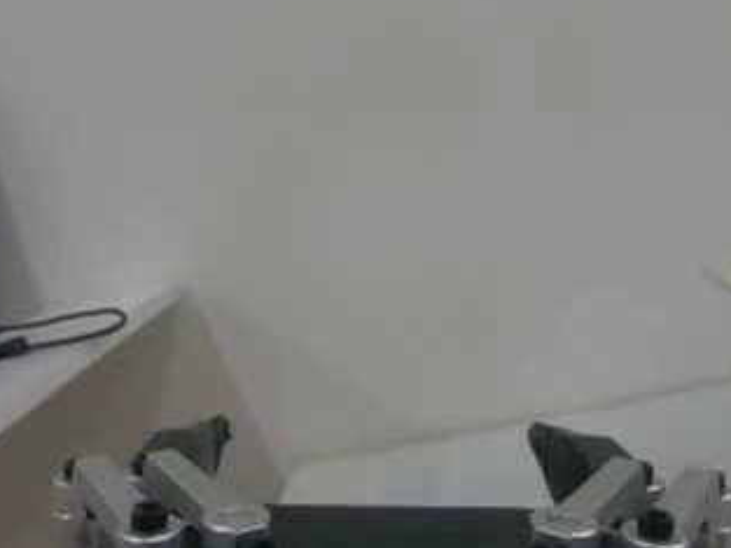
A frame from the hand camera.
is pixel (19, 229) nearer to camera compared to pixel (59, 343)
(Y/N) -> N
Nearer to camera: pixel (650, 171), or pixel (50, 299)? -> pixel (650, 171)
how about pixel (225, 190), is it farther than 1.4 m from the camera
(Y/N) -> N
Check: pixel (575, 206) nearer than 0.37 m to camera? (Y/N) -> N
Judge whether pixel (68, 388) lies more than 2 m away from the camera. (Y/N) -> N
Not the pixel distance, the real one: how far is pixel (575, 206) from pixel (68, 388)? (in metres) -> 0.526 m
